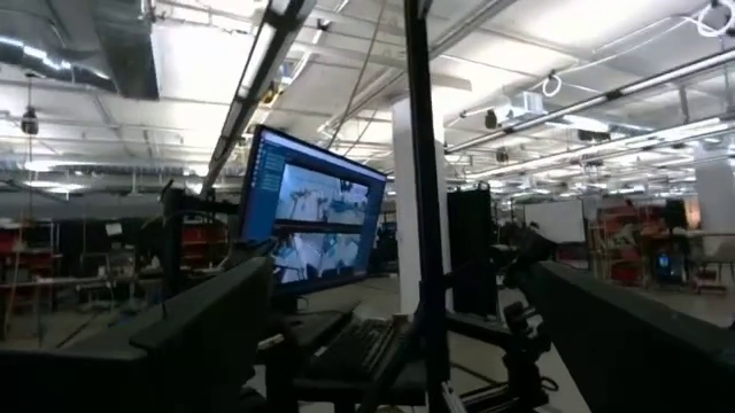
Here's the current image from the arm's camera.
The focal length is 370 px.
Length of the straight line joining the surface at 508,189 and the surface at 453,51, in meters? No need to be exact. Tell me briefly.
2.4 m
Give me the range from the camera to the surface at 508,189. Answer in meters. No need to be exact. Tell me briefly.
Roughly 5.2 m from the viewpoint.
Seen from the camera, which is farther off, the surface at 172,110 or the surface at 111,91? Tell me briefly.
The surface at 172,110 is further away.
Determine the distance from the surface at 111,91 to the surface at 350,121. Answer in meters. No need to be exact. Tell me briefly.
Straight line: 2.7 m.
